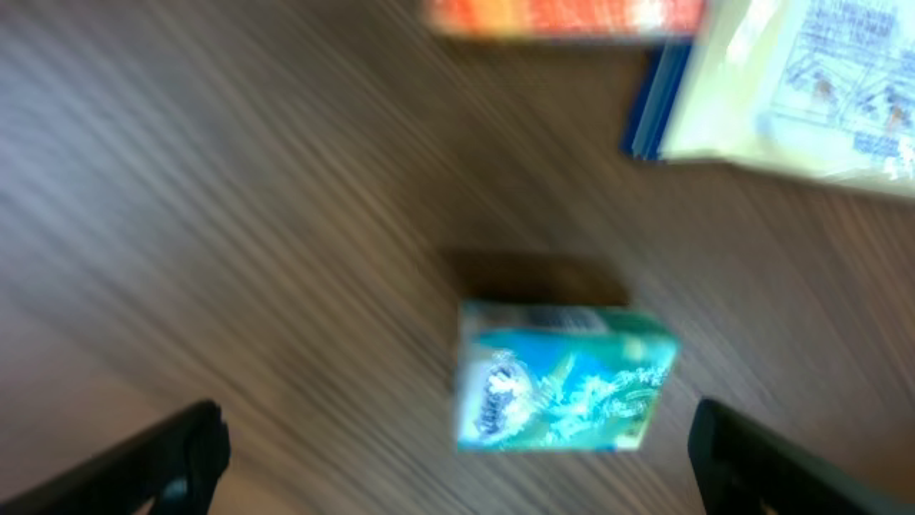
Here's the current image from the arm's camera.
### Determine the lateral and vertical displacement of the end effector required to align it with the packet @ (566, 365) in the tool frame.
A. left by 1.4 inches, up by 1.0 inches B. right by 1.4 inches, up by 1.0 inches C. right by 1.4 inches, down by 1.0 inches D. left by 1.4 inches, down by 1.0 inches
C. right by 1.4 inches, down by 1.0 inches

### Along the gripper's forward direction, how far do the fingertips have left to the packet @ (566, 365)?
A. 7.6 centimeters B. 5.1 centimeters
B. 5.1 centimeters

